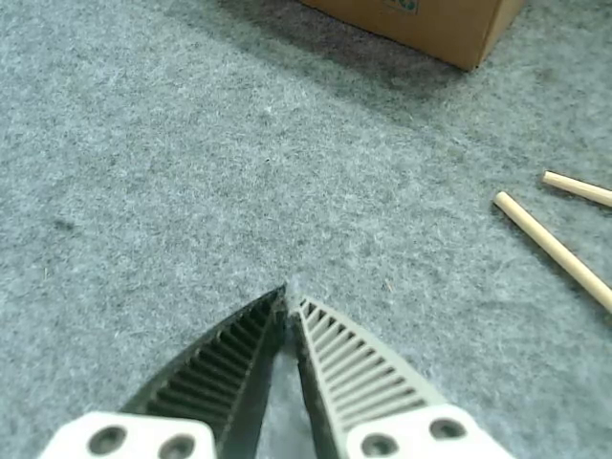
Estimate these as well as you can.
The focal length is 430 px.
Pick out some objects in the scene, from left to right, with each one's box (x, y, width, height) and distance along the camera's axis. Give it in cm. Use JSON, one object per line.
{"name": "brown cardboard box", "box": [301, 0, 224, 70], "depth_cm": 18.9}
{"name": "wooden stick", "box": [494, 192, 118, 121], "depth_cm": 16.0}
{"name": "wooden stick", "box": [542, 171, 70, 36], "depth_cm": 17.0}

